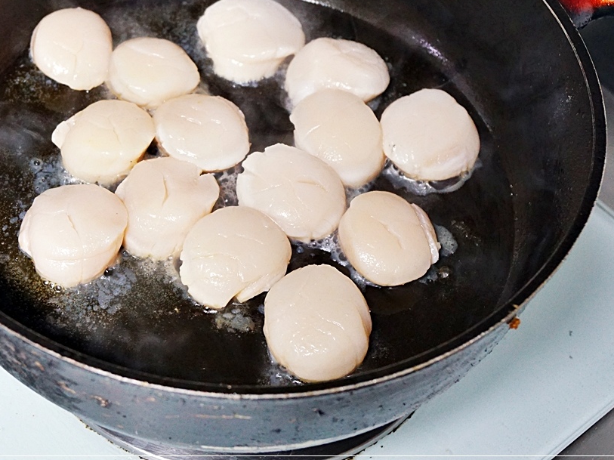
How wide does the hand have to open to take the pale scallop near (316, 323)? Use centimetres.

4.3 cm.

